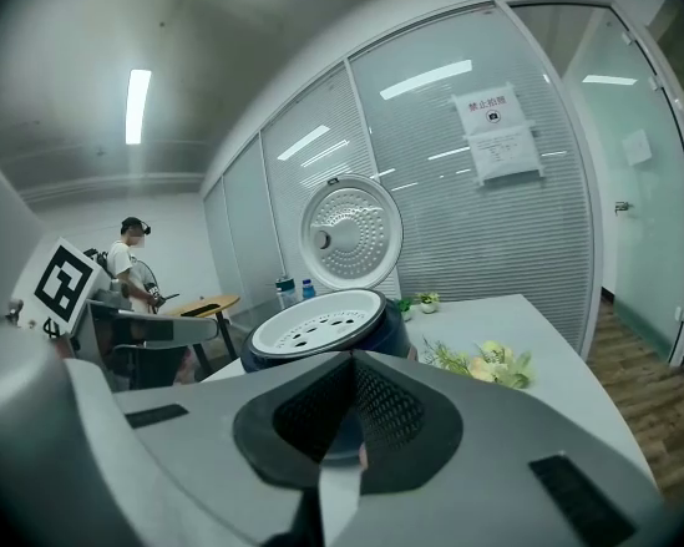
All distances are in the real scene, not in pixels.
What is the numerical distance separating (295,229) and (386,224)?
1291 millimetres

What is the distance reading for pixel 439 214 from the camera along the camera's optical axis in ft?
2.88

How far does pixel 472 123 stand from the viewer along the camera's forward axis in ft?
2.05

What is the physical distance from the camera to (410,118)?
2.616 ft

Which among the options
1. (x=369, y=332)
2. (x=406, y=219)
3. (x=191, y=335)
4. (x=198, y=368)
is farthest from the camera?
(x=198, y=368)

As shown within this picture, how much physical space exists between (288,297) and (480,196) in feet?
3.22

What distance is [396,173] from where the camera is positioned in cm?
94.2

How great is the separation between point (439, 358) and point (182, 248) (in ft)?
12.45

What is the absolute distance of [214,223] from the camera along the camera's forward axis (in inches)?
105.81

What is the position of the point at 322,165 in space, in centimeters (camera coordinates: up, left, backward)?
(77.1, 14.9, -121.7)

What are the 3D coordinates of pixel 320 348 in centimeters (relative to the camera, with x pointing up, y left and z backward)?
(-8.7, 2.5, -21.1)

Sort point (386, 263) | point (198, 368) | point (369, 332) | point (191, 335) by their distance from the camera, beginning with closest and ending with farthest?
point (191, 335) < point (369, 332) < point (386, 263) < point (198, 368)

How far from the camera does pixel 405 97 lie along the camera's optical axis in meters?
0.77

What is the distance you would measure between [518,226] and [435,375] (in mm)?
1017

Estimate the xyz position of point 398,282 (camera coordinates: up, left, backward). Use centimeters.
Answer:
(-5.5, -33.7, -110.3)

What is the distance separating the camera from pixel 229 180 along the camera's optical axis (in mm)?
2097

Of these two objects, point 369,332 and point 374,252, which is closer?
point 369,332

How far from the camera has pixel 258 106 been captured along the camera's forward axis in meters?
1.45

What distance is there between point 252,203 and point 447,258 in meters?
1.93

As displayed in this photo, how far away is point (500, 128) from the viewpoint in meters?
0.56

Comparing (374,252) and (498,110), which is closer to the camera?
(374,252)

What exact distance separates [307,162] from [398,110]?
0.76 metres
